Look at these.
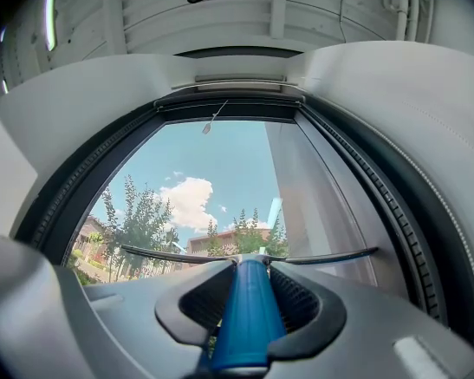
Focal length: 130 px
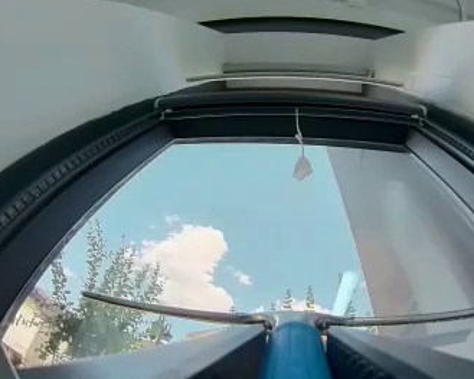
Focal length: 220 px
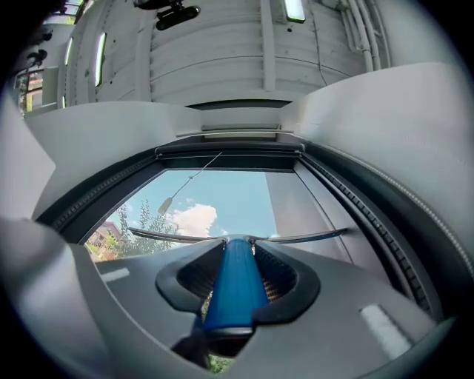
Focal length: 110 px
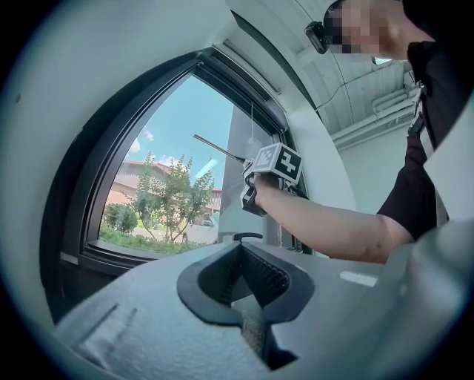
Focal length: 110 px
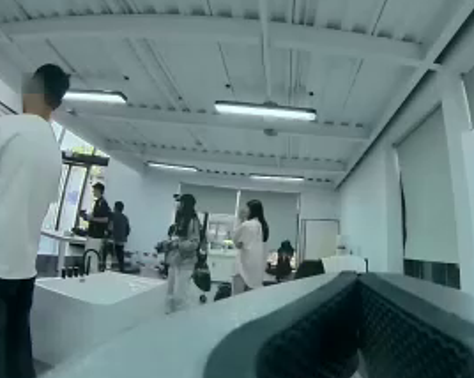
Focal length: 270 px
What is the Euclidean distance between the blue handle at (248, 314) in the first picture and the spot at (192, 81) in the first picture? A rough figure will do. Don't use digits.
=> One hundred thirty-five centimetres
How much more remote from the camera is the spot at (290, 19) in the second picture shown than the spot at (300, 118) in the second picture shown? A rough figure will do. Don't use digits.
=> Fifty-six centimetres
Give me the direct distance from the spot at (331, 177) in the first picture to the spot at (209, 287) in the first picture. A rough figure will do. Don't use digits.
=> Thirty-four centimetres
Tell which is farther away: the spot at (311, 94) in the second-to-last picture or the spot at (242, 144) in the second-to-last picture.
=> The spot at (311, 94) in the second-to-last picture
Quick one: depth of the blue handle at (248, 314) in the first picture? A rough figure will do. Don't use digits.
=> Five centimetres
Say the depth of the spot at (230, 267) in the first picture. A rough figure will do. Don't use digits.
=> Nine centimetres
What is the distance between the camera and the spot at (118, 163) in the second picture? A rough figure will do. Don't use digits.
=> Forty-three centimetres
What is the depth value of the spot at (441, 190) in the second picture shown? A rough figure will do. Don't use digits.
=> Thirty-one centimetres
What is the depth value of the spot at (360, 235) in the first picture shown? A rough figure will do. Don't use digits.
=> Seventeen centimetres
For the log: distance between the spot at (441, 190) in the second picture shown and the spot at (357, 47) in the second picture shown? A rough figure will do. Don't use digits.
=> Ninety-nine centimetres
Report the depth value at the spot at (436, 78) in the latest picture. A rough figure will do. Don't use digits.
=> One hundred eighty-three centimetres
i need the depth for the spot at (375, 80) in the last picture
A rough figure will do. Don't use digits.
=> Two hundred forty-three centimetres
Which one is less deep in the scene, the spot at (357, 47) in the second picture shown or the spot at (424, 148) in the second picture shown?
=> The spot at (424, 148) in the second picture shown
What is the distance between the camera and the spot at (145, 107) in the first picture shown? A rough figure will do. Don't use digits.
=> Forty-nine centimetres
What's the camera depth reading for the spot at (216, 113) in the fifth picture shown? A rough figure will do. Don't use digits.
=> Three hundred ninety-three centimetres
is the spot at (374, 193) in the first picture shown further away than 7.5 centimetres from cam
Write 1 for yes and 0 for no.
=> 1
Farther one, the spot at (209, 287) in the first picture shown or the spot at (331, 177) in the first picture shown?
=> The spot at (331, 177) in the first picture shown
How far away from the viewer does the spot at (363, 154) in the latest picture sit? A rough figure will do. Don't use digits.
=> Three hundred ninety-two centimetres
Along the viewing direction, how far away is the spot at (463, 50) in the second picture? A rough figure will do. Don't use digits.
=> Twenty-nine centimetres
